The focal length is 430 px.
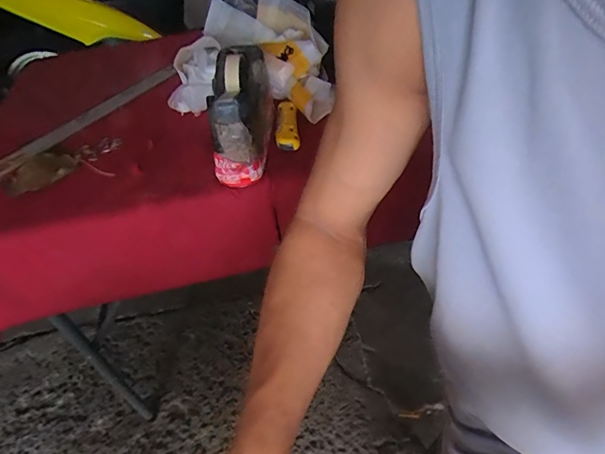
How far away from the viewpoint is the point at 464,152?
214mm

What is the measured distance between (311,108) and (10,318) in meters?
0.511

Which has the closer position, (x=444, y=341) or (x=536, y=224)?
(x=536, y=224)

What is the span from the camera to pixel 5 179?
63.5 centimetres

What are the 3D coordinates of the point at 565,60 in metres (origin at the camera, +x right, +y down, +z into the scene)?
(0.105, -0.066, 0.170)

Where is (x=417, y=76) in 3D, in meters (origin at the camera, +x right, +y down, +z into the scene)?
(0.059, -0.078, 0.221)

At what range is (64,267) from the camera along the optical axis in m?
0.571

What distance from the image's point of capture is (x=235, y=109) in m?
0.504

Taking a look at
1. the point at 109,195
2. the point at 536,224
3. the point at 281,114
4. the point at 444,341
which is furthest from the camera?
the point at 281,114

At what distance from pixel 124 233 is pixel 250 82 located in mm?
260

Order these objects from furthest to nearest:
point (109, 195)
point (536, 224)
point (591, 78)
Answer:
1. point (109, 195)
2. point (536, 224)
3. point (591, 78)

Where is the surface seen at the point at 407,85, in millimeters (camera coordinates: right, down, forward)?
(56, -76, 229)

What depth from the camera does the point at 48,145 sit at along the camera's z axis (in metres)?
0.690

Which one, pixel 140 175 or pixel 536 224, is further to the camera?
pixel 140 175

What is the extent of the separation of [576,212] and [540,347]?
3.73 inches

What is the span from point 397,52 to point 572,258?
0.442ft

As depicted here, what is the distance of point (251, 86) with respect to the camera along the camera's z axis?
576mm

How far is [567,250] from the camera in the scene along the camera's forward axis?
0.212m

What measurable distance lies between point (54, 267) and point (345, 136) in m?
0.477

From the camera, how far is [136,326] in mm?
1324

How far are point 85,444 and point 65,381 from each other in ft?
0.722

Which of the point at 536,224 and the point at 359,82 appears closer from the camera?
the point at 536,224

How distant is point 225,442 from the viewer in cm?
106.8
